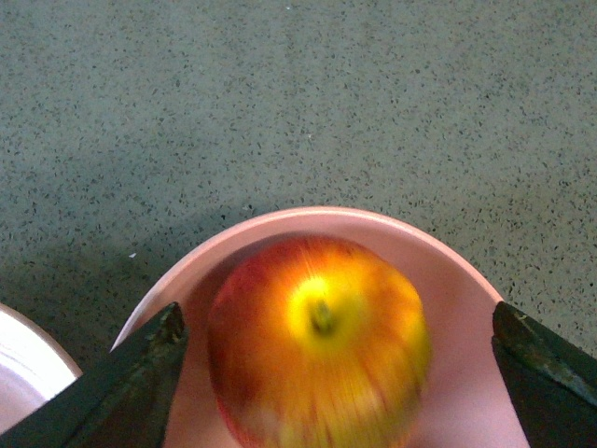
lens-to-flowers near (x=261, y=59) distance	no flowers visible
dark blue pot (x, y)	no dark blue pot in this image
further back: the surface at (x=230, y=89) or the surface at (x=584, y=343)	the surface at (x=230, y=89)
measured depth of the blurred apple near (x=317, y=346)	96 millimetres
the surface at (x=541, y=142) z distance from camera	220 millimetres
